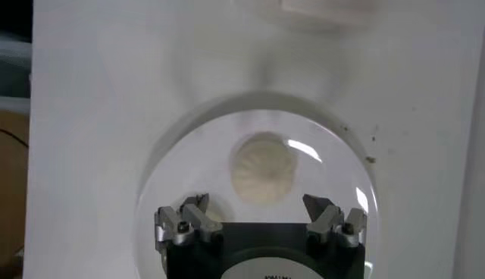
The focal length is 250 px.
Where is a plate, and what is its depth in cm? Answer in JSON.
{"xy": [192, 170], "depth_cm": 30.8}
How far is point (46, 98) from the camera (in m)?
0.30
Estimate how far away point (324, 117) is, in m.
0.34
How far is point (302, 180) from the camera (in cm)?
33.3
